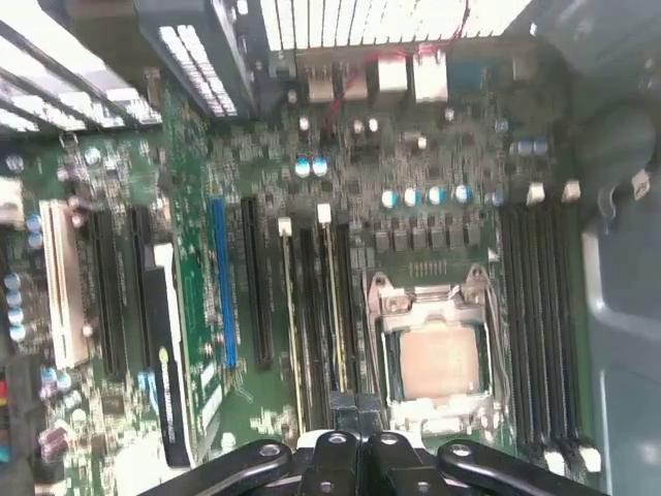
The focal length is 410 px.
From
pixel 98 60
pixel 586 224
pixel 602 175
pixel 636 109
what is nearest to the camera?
pixel 98 60

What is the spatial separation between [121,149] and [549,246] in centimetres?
24.7

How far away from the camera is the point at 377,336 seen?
0.229m

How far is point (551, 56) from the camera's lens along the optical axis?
8.57 inches

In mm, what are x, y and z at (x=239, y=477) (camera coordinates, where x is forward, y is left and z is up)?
(88, 20, -49)

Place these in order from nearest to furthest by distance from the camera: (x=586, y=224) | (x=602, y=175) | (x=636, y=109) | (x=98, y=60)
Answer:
1. (x=98, y=60)
2. (x=636, y=109)
3. (x=602, y=175)
4. (x=586, y=224)

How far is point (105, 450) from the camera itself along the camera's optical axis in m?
0.225

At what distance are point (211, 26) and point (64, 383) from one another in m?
0.197

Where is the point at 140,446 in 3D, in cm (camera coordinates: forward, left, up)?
(22.4, 10.4, -10.6)

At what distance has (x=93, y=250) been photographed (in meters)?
0.217

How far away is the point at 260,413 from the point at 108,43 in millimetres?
189

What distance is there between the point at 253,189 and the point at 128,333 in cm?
10.5

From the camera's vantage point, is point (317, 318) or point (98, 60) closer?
point (98, 60)

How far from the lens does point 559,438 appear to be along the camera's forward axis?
231 millimetres

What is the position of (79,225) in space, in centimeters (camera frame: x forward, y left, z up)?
(21.5, 13.3, 1.5)

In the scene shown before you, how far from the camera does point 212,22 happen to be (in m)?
0.129

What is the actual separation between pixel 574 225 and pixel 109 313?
264 millimetres

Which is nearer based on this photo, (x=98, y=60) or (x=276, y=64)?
(x=98, y=60)

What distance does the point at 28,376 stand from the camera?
211mm

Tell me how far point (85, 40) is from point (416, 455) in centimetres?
15.8

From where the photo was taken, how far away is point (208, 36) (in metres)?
0.137

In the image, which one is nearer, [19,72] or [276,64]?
[19,72]

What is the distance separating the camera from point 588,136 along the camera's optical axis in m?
0.221
